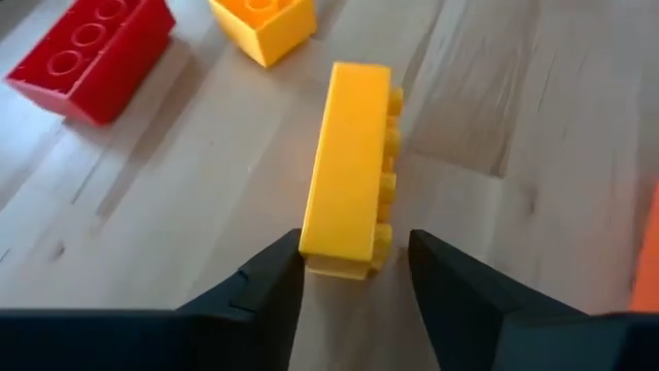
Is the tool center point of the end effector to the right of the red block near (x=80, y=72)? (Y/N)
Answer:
Y
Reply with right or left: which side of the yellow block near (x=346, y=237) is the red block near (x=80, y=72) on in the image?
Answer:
Left
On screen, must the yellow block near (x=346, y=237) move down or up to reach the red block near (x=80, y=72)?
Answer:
Up
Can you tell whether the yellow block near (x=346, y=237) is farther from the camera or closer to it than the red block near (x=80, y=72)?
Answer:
Closer
